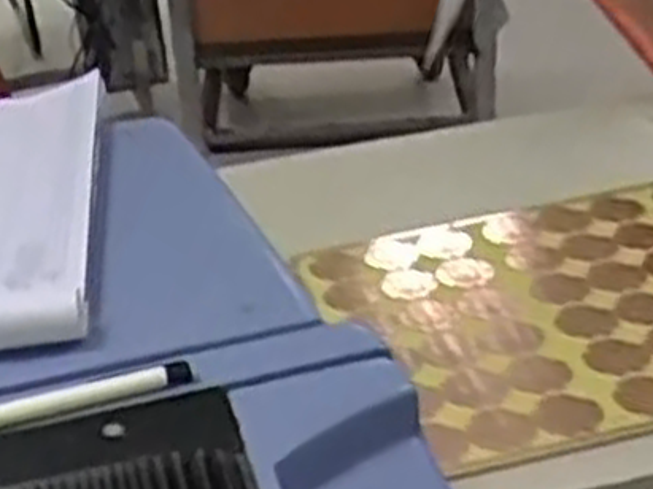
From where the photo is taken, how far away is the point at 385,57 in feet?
8.173

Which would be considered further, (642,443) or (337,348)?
(642,443)

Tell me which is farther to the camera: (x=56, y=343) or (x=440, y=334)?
(x=440, y=334)

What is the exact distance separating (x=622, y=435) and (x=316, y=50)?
5.777ft

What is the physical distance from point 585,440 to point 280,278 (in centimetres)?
30.5

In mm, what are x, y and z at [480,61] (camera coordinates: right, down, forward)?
(303, -362, 2449)

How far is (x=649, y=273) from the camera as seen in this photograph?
968 mm

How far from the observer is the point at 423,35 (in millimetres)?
2392

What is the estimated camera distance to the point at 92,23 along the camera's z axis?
107.37 inches

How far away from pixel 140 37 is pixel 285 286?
2.330 metres

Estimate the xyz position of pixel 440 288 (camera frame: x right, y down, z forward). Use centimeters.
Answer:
(8.9, 3.4, 96.8)

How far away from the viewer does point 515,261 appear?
1002 millimetres

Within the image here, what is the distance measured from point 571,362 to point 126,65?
2.121 m

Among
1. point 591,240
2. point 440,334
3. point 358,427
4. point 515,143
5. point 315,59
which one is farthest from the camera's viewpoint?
point 315,59

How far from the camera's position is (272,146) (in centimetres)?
240.1

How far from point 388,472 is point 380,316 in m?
0.448

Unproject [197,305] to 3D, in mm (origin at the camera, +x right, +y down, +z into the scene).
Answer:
(-63, 30, 598)

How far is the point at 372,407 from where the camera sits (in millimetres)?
507

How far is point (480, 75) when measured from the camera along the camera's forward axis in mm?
2552

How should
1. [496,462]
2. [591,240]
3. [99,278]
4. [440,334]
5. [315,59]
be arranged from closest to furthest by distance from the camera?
[99,278], [496,462], [440,334], [591,240], [315,59]

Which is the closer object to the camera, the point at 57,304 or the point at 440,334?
the point at 57,304

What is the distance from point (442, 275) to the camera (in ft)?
3.229

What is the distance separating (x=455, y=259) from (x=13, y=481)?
57.9cm
